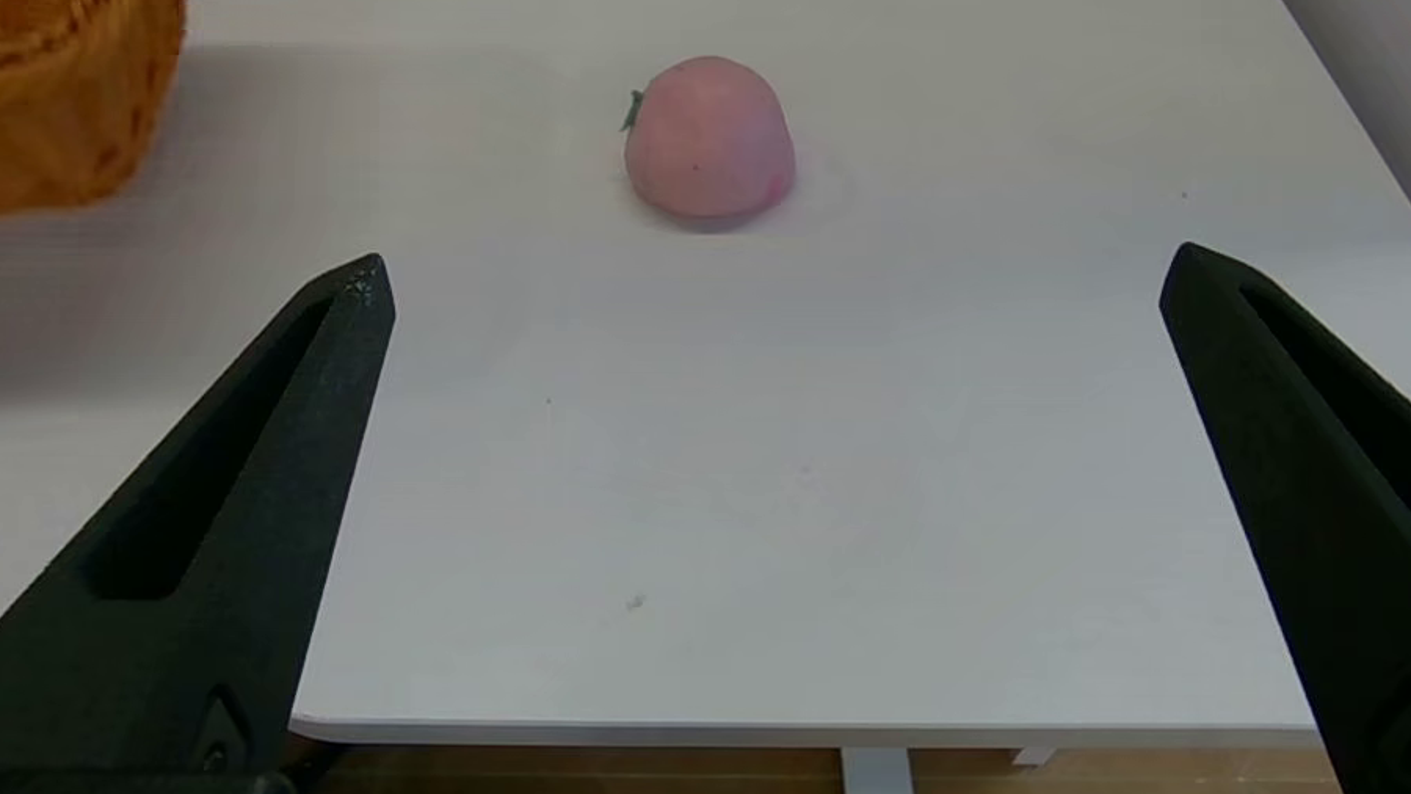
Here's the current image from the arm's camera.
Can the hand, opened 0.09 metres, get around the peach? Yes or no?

Yes.

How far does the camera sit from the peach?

Approx. 0.387 metres.

